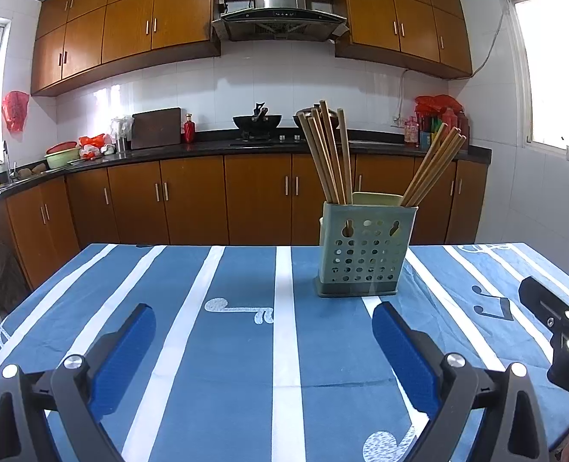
[request] Depth estimate for the point at <82, 261>, please.
A. 1.4 ft
B. 2.8 ft
C. 5.6 ft
D. 0.7 ft
[reply] A
[request] camera to the point at <323, 63> distance pls
A. 10.8 ft
B. 5.7 ft
[reply] B
[request] Tell me the distance between the point at <323, 63> and the point at <339, 332>.
A. 3.9 ft
B. 6.6 ft
[reply] B
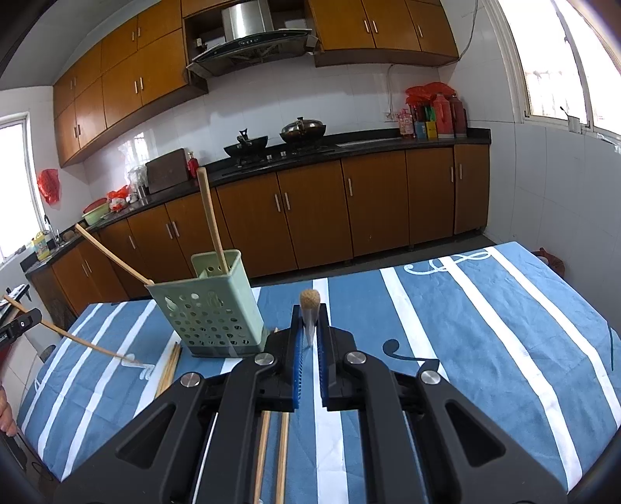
[request] Depth estimate for the point at <313, 191>, please.
A. 4.5 ft
B. 2.5 ft
[reply] A
[request] camera to the point at <443, 356> distance pls
A. 0.8 ft
B. 1.7 ft
C. 3.5 ft
[reply] A
[request] Tell me the distance between the point at <313, 191> and the point at <149, 96>.
A. 2.3 ft
B. 4.6 ft
C. 1.2 ft
D. 9.1 ft
[reply] B
